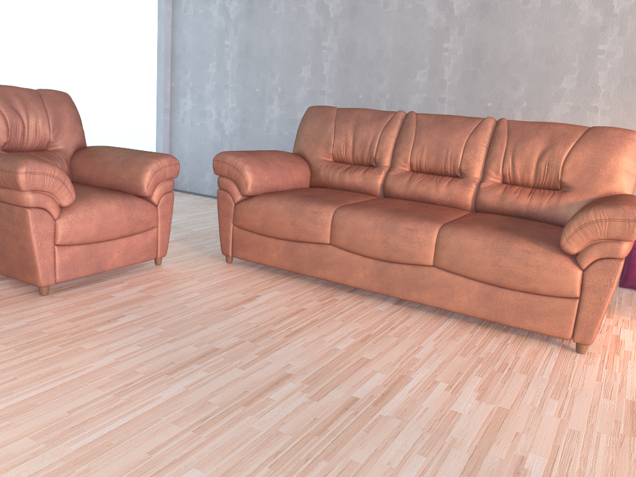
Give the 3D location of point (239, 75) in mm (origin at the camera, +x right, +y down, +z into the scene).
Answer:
(-728, -1512, 5106)

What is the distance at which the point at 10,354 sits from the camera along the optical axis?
1935 mm

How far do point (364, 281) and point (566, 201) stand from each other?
3.69ft

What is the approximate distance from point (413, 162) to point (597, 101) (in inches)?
56.0

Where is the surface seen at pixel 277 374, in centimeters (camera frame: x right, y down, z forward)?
(-14, 48, 194)

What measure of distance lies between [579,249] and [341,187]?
5.07 feet

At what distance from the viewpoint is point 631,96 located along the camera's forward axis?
3572mm

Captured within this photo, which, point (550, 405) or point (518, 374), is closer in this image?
point (550, 405)

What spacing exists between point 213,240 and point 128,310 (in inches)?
55.2

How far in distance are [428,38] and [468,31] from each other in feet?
0.99

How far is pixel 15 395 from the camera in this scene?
5.51 ft

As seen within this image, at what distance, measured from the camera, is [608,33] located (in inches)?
141

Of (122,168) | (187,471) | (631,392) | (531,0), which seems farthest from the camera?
(531,0)

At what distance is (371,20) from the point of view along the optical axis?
4.38 m

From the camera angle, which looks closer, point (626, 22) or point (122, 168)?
point (122, 168)

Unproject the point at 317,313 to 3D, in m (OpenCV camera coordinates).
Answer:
(0.00, 0.35, 2.57)

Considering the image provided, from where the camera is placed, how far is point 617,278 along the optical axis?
2.21 m

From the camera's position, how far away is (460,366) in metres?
2.13

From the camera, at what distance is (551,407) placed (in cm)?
187

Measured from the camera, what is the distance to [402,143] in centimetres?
332

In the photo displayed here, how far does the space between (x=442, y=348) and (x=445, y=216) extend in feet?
2.51

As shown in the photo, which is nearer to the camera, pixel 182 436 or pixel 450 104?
pixel 182 436

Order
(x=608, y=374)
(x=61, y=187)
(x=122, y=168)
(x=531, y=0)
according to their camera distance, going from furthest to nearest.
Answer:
(x=531, y=0)
(x=122, y=168)
(x=61, y=187)
(x=608, y=374)
